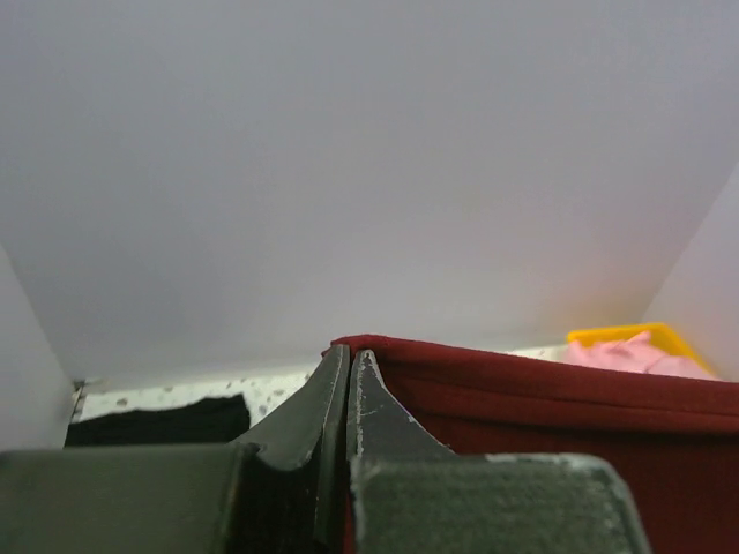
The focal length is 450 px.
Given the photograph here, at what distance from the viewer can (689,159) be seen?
2.569ft

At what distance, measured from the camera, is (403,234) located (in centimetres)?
74.8

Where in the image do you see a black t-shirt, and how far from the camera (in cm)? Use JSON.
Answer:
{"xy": [162, 418], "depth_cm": 72.5}

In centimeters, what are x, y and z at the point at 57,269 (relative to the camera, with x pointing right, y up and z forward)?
(-46.9, 1.7, 65.3)

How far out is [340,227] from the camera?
71.3 cm

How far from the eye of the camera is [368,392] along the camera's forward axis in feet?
0.326

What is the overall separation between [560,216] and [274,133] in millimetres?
510

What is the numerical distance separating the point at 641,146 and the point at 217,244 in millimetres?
705

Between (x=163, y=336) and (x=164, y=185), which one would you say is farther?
(x=163, y=336)

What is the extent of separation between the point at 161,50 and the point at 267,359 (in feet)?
1.761

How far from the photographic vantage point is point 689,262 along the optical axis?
36.12 inches

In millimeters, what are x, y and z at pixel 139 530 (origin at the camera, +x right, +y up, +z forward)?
(-16, -17, 30)

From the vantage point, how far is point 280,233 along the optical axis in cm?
69.6

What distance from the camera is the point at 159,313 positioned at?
2.425 feet

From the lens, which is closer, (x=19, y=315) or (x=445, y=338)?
(x=19, y=315)

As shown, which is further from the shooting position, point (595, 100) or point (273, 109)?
point (595, 100)

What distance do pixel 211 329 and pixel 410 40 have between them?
553 millimetres

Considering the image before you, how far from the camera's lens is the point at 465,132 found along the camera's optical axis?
0.660 m
